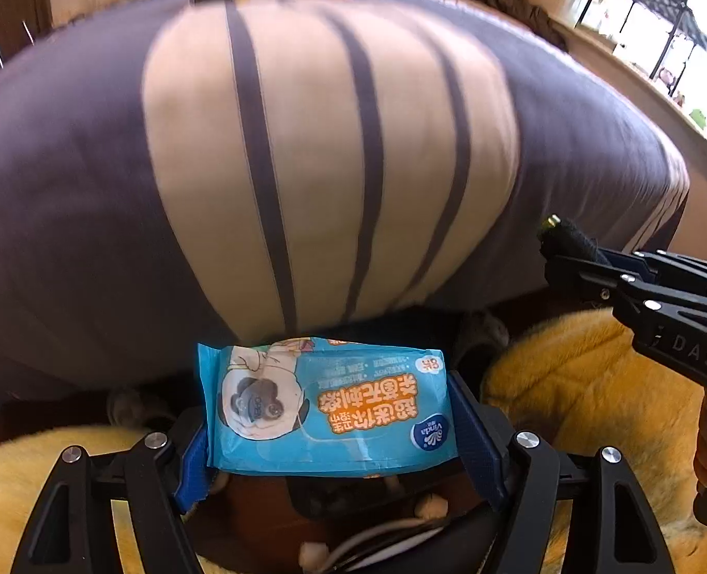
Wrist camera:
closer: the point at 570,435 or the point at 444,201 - the point at 444,201
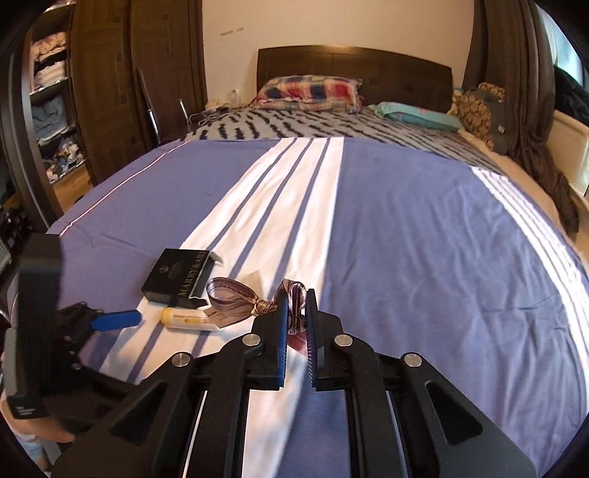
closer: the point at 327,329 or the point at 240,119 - the point at 327,329
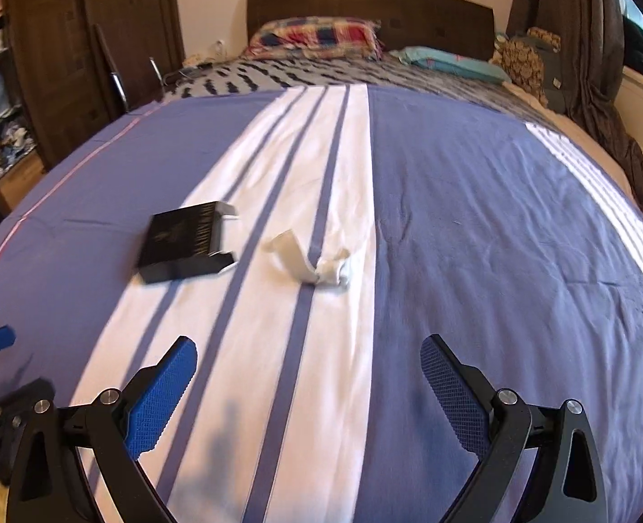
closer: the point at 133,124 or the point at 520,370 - the point at 520,370
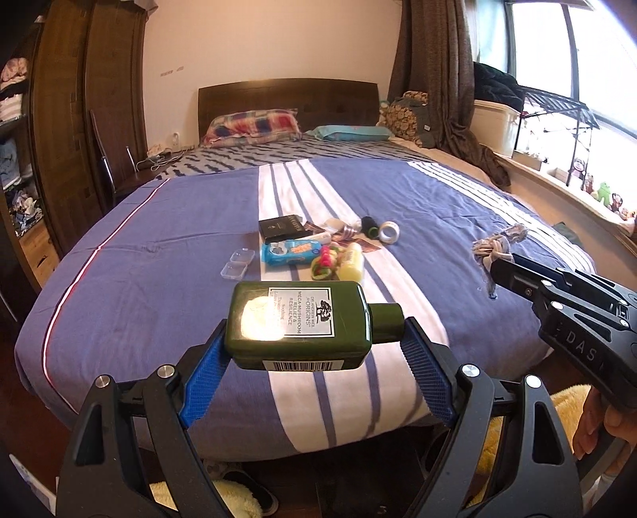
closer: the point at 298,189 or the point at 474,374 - the point at 474,374
